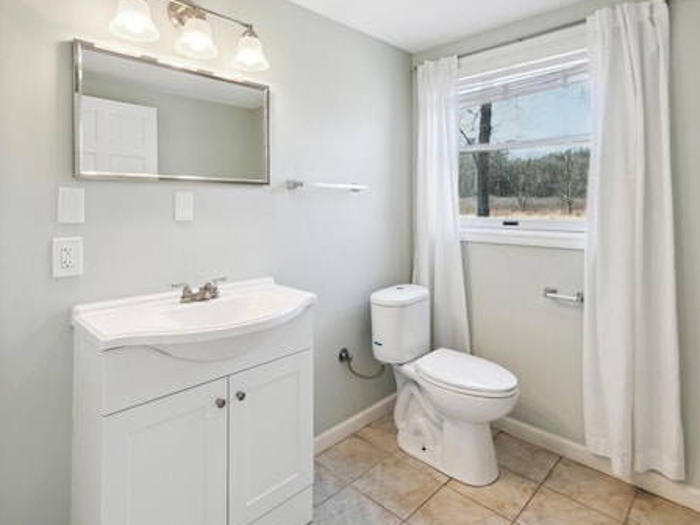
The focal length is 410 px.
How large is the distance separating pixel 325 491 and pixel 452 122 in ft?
6.69

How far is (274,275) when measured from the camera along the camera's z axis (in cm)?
190

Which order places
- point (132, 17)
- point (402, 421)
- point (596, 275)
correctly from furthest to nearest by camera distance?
point (402, 421), point (596, 275), point (132, 17)

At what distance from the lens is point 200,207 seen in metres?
1.61

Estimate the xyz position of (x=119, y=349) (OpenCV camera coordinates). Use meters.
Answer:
(-0.64, 0.24, 1.10)

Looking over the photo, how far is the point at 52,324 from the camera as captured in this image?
49.8 inches

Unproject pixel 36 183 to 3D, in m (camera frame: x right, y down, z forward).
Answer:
(-0.99, -0.25, 1.20)

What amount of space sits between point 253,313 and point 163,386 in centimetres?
44

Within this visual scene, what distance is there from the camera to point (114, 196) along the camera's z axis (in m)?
1.36

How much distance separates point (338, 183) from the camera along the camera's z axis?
7.13 ft

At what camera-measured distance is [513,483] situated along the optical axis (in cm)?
201

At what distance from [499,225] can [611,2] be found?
1155mm

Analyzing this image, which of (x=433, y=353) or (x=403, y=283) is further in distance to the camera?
(x=403, y=283)

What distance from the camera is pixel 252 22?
172cm

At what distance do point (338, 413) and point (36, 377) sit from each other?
1470 mm

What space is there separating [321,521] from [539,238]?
66.5 inches

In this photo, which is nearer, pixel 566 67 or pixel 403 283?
pixel 566 67

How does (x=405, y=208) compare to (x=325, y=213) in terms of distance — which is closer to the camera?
(x=325, y=213)

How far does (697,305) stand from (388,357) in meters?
1.35

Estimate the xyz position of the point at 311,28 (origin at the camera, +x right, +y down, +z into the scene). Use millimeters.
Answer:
(-197, -1173, 1969)

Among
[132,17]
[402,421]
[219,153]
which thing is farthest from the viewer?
[402,421]

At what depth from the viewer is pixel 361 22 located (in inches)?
83.9

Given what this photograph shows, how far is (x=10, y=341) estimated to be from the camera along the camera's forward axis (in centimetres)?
119
